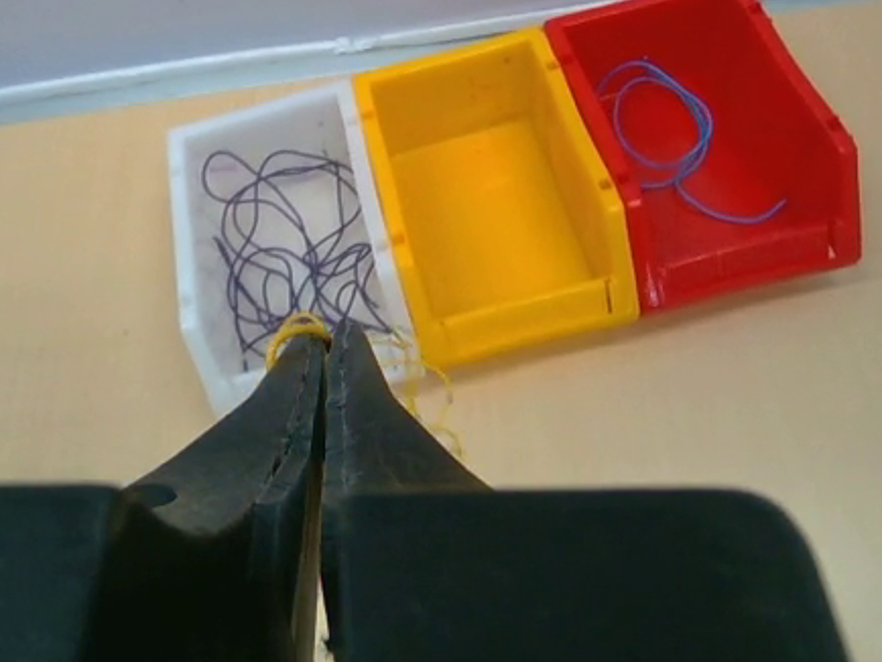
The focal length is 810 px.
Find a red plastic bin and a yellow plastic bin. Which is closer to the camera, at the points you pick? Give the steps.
Red plastic bin: pixel (783, 145), depth ≈ 45.1 cm
Yellow plastic bin: pixel (502, 206), depth ≈ 51.5 cm
Depths: 45.1 < 51.5
Answer: red plastic bin
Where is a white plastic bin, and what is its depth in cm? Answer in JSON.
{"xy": [318, 122], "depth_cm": 50.8}
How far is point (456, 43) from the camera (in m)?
0.615
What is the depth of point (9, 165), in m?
0.624
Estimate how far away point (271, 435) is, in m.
0.092
